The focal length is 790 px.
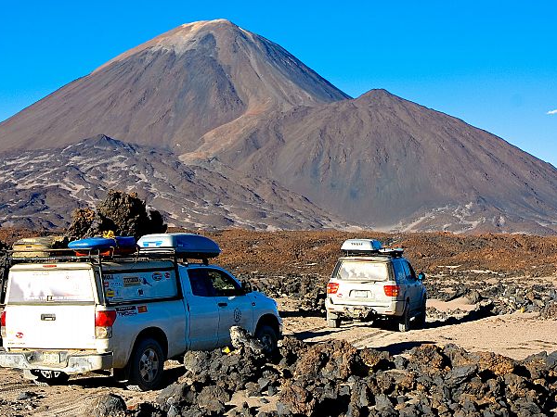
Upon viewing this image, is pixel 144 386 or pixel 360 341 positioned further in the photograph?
pixel 360 341

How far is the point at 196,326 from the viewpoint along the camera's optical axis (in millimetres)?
11451

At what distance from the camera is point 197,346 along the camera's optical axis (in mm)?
11435

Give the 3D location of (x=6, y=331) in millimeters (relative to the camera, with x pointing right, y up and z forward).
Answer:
(-3646, -1652, 10610)

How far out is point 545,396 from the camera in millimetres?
9435

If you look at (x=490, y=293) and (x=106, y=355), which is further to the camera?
(x=490, y=293)

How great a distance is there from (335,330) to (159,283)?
727 centimetres

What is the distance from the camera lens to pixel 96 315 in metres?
9.96

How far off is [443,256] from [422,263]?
6.05m

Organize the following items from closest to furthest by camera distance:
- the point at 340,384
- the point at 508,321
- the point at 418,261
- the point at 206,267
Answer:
the point at 340,384 < the point at 206,267 < the point at 508,321 < the point at 418,261

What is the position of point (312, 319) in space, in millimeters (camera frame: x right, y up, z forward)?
(861, -2817, 19976)

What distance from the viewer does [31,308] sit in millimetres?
10449

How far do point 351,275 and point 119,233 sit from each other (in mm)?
11226

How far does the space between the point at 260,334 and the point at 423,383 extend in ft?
12.7

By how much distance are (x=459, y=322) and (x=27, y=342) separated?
12485mm

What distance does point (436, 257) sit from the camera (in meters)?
51.1

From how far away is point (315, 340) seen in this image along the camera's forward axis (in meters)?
15.9

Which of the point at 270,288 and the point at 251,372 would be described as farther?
the point at 270,288

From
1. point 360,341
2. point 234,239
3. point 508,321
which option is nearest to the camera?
point 360,341

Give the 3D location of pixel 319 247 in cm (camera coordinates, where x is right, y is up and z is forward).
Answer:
(299, -286, 5697)

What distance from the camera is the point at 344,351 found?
10.5 m

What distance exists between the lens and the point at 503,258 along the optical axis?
4705 centimetres

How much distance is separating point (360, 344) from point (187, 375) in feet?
19.6
